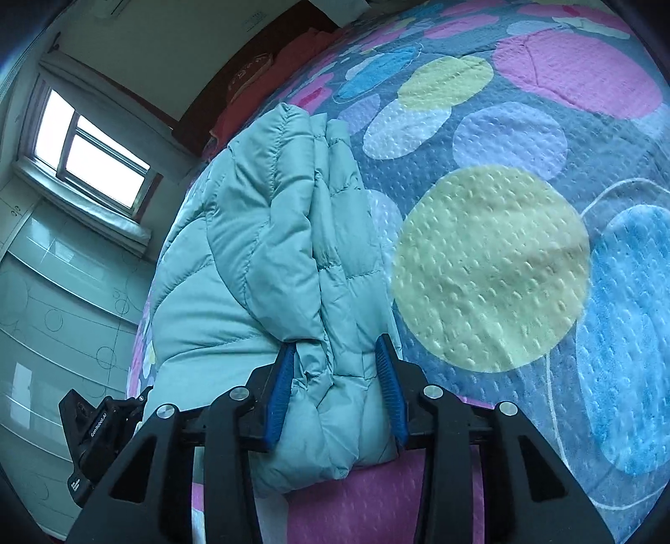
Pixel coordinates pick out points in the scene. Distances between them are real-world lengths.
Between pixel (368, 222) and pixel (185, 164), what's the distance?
1866 mm
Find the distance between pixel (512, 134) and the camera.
108 mm
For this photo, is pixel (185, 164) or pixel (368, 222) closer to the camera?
Pixel (368, 222)
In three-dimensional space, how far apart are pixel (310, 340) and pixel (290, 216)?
63 mm
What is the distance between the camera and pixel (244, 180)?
150 mm
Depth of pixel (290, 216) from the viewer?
129 mm
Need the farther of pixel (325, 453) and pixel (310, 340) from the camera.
Pixel (310, 340)
